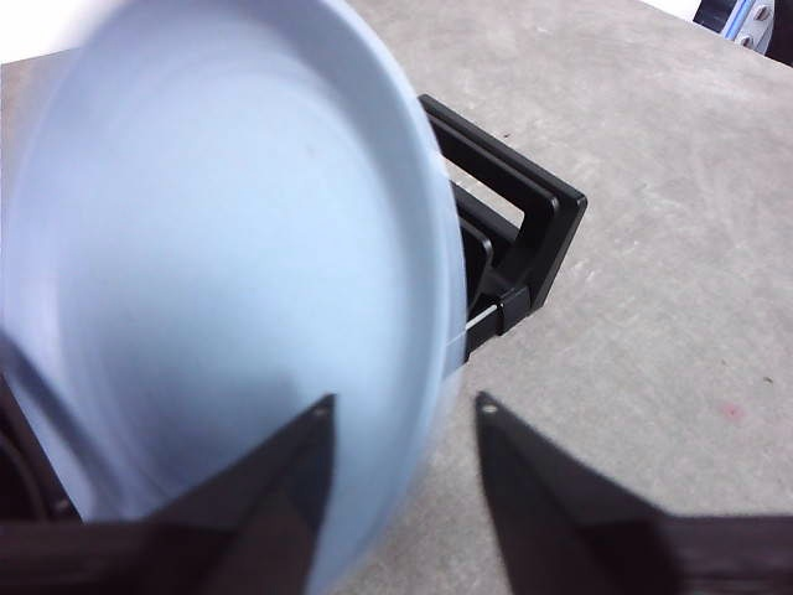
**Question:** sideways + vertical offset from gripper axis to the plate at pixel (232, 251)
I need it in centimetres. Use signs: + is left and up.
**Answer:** 5.3, 2.5

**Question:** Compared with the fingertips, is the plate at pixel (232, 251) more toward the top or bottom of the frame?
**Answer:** top

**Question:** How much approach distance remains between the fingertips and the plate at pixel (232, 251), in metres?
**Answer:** 0.051

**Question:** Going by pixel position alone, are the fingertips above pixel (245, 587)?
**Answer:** yes

